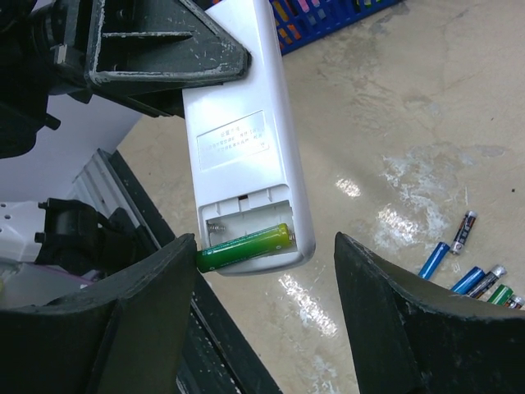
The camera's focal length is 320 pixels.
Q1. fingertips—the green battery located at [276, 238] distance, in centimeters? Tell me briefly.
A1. The distance from the fingertips to the green battery located at [276, 238] is 1.8 cm.

